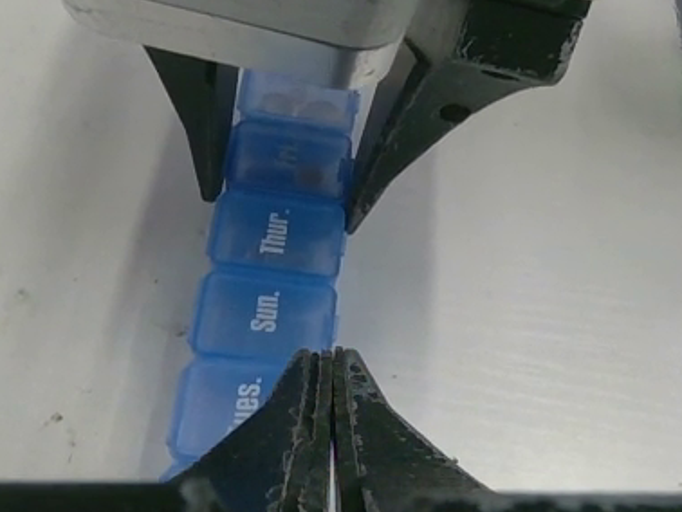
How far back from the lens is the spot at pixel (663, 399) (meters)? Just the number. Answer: 0.222
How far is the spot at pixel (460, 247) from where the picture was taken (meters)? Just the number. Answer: 0.243
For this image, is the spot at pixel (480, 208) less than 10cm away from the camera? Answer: No
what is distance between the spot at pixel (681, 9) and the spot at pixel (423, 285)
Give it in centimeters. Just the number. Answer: 19.9
